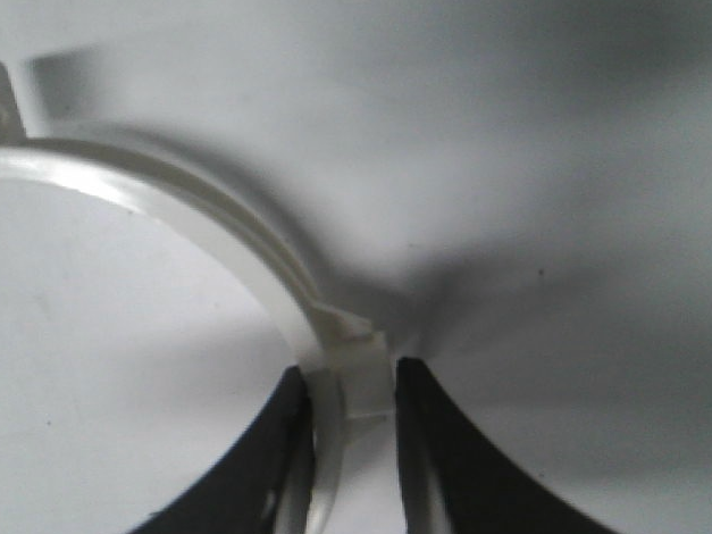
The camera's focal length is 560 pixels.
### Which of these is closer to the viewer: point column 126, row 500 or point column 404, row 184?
point column 404, row 184

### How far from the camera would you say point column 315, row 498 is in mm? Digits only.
70

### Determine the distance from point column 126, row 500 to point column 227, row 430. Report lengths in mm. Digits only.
36

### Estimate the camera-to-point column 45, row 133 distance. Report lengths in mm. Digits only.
128

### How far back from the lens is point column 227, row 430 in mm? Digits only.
147

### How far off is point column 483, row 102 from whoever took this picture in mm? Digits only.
123

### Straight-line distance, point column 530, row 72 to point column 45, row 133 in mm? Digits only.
109

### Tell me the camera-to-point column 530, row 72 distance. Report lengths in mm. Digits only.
121

